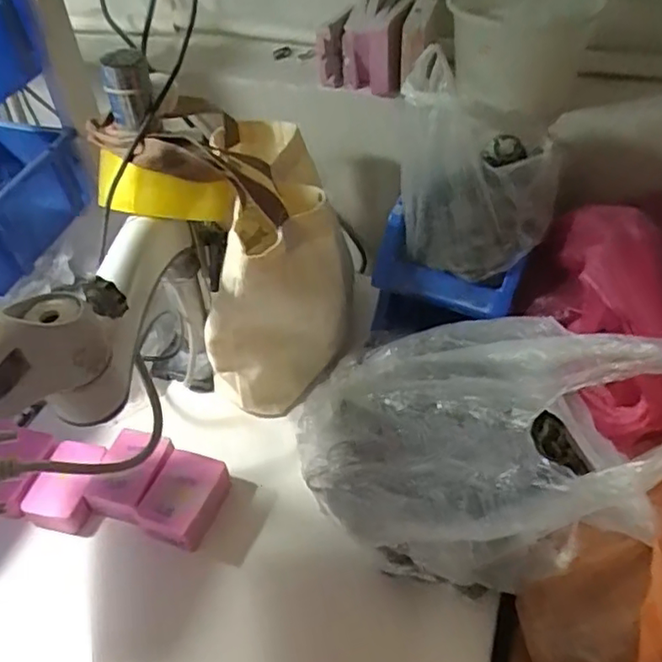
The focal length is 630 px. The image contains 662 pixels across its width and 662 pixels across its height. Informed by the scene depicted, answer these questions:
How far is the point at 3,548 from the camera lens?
516 mm

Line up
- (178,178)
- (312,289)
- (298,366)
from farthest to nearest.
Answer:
(298,366), (312,289), (178,178)

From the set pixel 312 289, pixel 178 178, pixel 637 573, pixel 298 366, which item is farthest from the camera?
pixel 298 366

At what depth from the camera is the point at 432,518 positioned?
0.36m

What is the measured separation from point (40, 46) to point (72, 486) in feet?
1.35

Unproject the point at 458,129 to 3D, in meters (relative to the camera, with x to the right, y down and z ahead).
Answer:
(0.095, -0.150, 0.465)

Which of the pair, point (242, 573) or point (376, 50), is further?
point (376, 50)

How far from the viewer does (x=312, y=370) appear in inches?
23.26

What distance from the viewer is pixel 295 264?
494 mm

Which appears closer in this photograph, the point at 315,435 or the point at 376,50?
the point at 315,435

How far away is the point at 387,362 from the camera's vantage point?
1.588 ft

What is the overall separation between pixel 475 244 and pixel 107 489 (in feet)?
1.21

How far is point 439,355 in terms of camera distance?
43.1cm

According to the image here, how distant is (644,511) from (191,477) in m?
0.35

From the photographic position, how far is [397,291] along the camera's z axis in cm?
58.6

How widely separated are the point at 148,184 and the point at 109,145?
0.202 ft

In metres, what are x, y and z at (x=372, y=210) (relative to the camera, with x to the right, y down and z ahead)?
(0.052, -0.151, 0.784)

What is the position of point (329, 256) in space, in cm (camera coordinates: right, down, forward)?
(-0.1, -6.1, 50.9)

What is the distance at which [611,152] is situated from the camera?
563 mm

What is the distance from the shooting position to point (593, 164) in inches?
22.31

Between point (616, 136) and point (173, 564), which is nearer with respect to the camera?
point (173, 564)

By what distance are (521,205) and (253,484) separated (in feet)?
1.07

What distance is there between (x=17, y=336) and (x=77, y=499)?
276 mm
